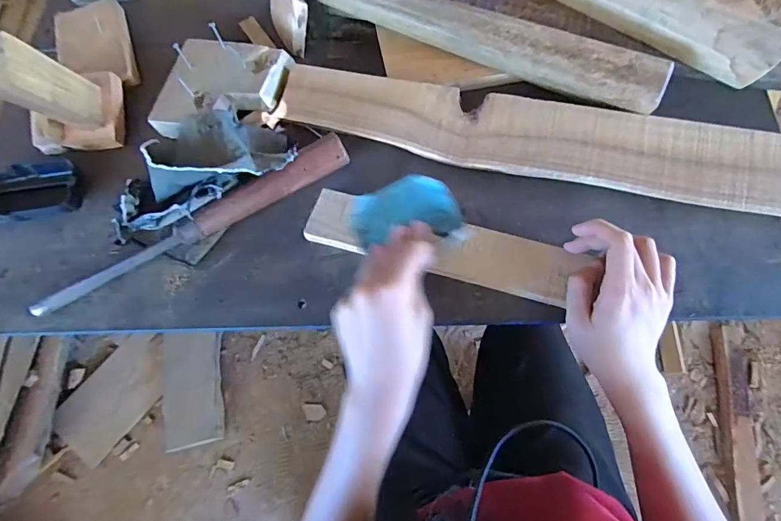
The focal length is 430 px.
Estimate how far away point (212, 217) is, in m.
0.37
